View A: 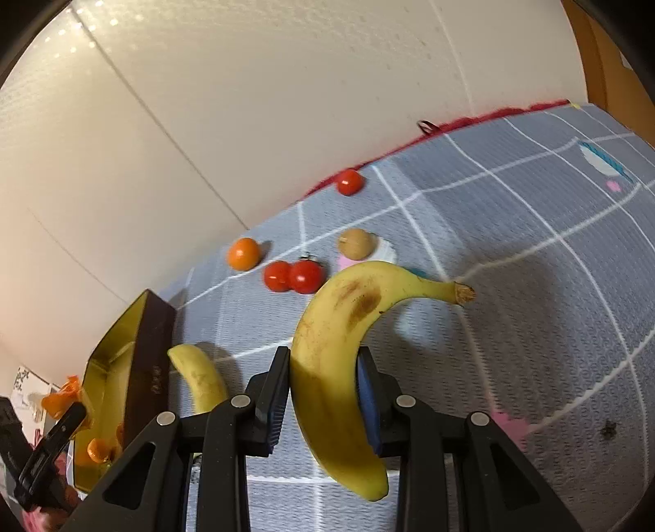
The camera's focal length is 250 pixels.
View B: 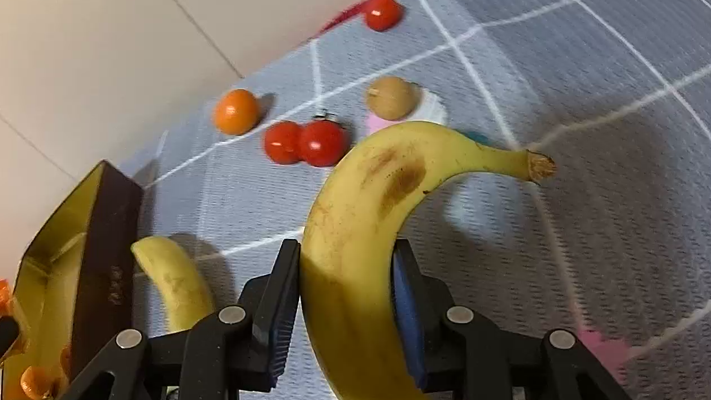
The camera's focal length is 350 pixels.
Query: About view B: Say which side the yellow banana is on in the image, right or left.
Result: Left.
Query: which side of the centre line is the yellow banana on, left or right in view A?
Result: Left.
